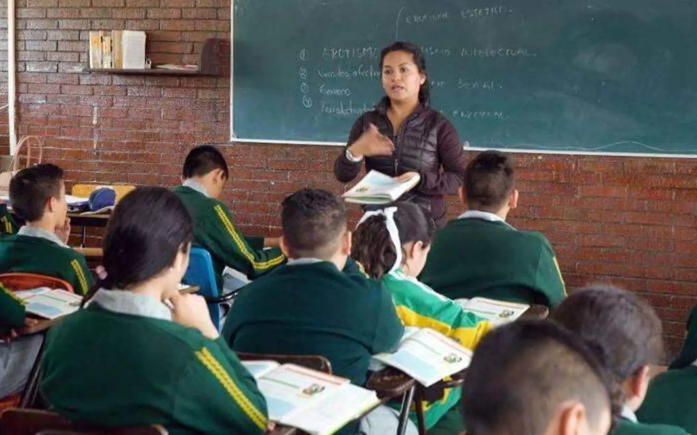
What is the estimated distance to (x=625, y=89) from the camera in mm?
5357

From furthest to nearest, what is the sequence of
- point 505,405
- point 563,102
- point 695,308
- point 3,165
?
point 3,165 > point 563,102 > point 695,308 > point 505,405

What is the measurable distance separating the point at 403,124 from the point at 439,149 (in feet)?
0.64

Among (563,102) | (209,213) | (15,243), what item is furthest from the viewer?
(563,102)

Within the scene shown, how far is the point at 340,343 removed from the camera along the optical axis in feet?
7.97

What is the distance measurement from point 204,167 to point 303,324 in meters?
2.22

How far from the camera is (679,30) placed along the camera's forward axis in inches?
205

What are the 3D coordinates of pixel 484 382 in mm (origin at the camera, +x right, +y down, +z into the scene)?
(160, 194, 1124)

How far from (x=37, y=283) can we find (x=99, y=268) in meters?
1.38

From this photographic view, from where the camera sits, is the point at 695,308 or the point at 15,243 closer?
the point at 695,308

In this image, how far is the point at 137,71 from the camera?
21.3ft

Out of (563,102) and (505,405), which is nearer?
(505,405)

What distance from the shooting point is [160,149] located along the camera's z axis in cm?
669

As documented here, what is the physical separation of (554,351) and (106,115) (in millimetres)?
6114

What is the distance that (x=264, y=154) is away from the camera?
6356 mm

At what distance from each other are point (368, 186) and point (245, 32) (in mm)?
2689

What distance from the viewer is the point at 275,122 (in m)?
6.29

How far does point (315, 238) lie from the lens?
2.64 meters

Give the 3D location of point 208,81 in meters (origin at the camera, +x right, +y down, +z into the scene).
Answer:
(-0.94, -0.91, 6.46)

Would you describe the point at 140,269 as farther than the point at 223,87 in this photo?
No

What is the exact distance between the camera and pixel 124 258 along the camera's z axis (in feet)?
6.72

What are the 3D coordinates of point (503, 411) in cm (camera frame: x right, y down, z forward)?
(18, 22, 110)

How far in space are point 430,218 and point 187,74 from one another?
3041 mm
